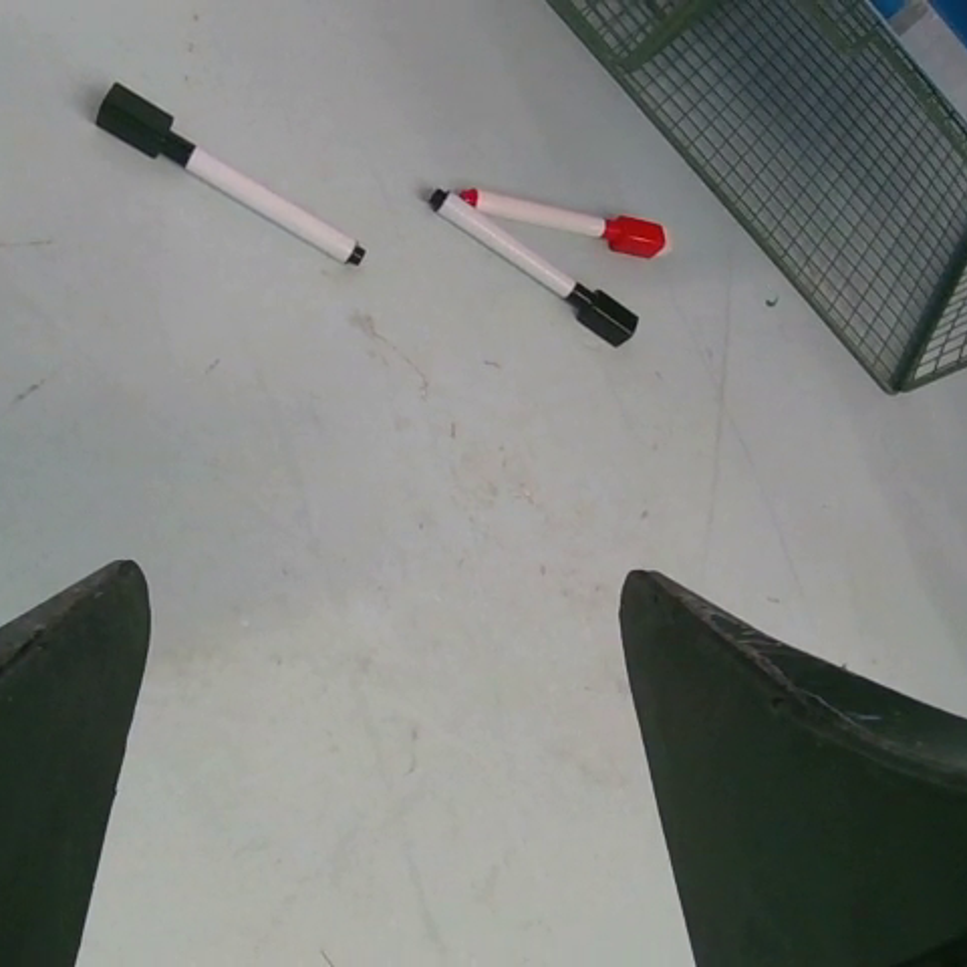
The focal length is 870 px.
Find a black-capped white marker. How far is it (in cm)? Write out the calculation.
Location: (131, 115)
Opposite edges: (103, 101), (362, 257)
Span in pixels = √((362 − 103)² + (257 − 101)²) = 302 px
Real span ≈ 10.4 cm
Distance = focal length × real span / span in pixels = 870 × 10.4 / 302 = 30.0 cm
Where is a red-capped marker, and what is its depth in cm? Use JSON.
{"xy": [637, 236], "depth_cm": 39.3}
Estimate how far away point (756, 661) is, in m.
0.10
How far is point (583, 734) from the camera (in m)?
0.32
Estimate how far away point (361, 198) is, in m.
0.34
